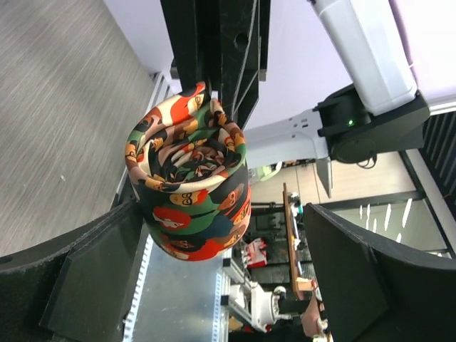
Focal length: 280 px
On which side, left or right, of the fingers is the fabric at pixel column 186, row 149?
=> Left
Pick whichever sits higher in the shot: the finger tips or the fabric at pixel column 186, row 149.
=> The fabric at pixel column 186, row 149
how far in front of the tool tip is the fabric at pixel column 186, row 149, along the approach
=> ~1.2 inches
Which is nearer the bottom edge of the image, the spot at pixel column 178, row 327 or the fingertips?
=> The spot at pixel column 178, row 327
